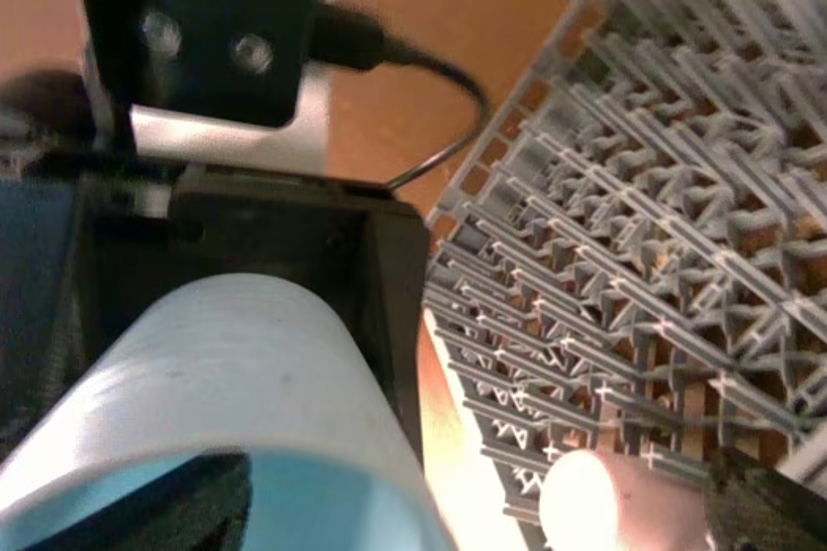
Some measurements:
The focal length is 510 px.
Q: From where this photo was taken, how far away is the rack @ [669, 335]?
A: about 38.4cm
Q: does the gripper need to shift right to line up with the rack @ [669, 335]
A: yes
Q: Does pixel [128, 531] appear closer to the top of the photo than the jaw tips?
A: no
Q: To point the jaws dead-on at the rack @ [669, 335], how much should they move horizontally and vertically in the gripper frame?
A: right by 14.5cm and down by 12.5cm
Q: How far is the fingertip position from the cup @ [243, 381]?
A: about 4.3cm
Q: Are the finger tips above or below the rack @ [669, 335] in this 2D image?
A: below
